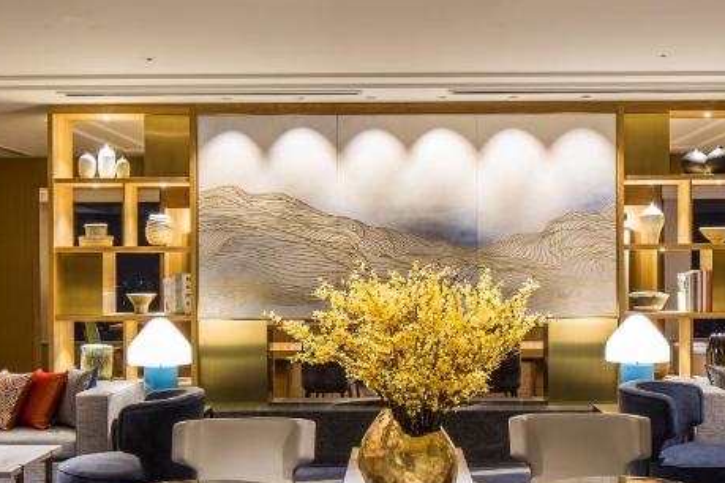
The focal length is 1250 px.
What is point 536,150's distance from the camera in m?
9.87

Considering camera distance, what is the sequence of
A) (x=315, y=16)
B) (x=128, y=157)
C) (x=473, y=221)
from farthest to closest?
(x=128, y=157) > (x=473, y=221) > (x=315, y=16)

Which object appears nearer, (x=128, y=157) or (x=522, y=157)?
(x=522, y=157)

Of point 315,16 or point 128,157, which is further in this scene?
point 128,157

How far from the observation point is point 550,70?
28.7 feet

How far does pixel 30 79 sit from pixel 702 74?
476 cm

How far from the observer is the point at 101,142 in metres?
12.9

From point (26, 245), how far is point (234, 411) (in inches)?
248

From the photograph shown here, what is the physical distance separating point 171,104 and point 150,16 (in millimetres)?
2994

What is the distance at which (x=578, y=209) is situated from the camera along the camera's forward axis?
9819 mm

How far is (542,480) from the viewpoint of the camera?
530 centimetres

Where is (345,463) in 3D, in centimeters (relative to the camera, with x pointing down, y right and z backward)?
(170, -13, -948)

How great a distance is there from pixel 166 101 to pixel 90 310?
1.80 m

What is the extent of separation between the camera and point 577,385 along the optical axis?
10.0m

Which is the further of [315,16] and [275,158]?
[275,158]

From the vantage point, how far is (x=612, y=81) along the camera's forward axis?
9.10 metres

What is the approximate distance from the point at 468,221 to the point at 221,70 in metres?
2.35

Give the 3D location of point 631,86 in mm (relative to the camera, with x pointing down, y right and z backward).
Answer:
(-1137, 1976, -9238)

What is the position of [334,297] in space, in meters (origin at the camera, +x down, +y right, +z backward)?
(0.18, -0.09, -3.94)

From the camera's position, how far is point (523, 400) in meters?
10.1

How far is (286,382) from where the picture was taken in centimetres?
1033

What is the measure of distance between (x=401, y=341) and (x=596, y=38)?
4196 millimetres

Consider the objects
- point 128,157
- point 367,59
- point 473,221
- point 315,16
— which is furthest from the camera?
point 128,157
